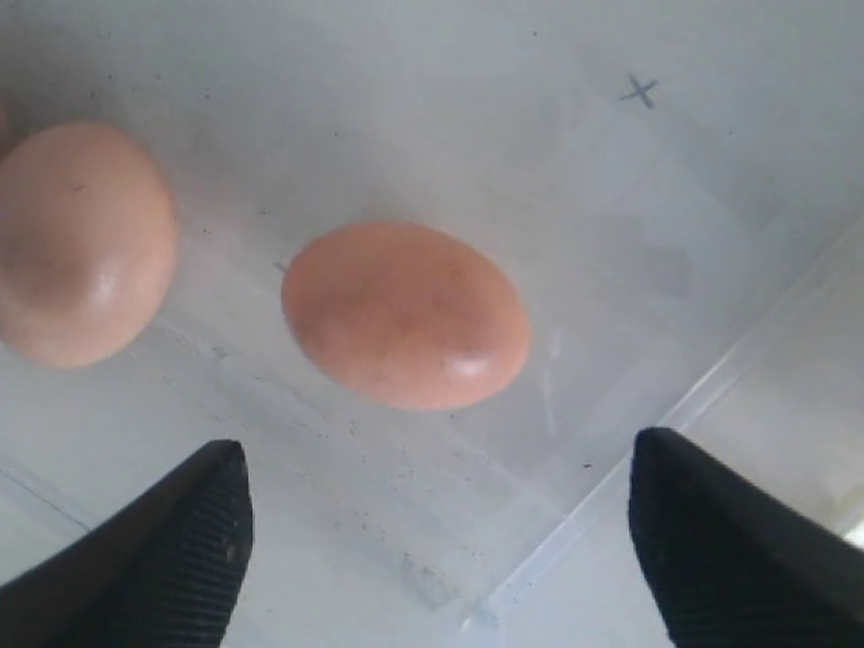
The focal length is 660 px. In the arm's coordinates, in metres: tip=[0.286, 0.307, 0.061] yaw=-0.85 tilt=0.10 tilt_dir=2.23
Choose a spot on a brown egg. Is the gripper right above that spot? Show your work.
Brown egg: at (88, 228)
Going straight down, the gripper lands at: (451, 384)
Gap right in the image ≈ -0.078 m
Gap up in the image ≈ 0.035 m
Image right, in the arm's axes = (cos(yaw), sin(yaw)) = (cos(-0.85), sin(-0.85)) = (0.660, -0.751)
Image up, in the arm's axes = (-sin(yaw), cos(yaw)) = (0.751, 0.660)
Move = gap right × image right + gap up × image up = -0.078 × (0.660, -0.751) + 0.035 × (0.751, 0.660) = (-0.025, 0.082) m
Goal = tip + move = (0.286, 0.307) + (-0.025, 0.082) = (0.261, 0.389) m
Length of the move = √((-0.025)² + 0.082²) = 0.086 m
Lined up (within 0.02 m)? 0.086 ≥ 0.02, so no
